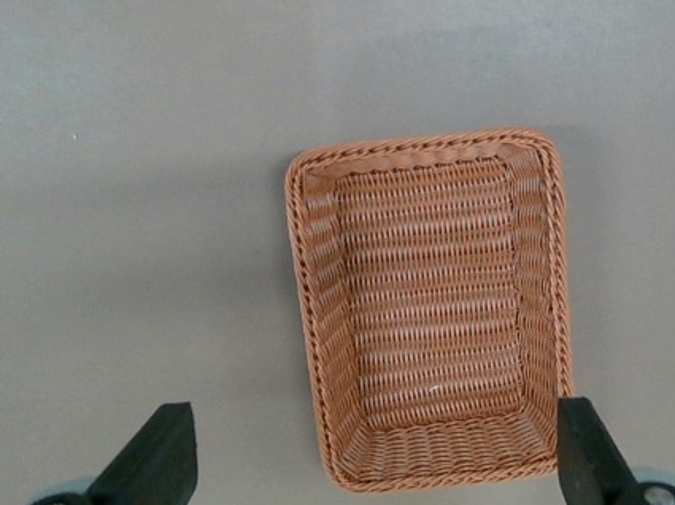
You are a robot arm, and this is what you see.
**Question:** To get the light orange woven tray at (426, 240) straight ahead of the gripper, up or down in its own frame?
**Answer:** down

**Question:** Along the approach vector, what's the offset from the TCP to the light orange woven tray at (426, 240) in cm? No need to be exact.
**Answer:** 44 centimeters

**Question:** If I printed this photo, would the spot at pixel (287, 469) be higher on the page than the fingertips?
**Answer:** no

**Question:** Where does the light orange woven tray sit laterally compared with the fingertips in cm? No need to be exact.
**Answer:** right: 2 centimeters

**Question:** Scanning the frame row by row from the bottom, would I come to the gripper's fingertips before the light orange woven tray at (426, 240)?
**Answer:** yes

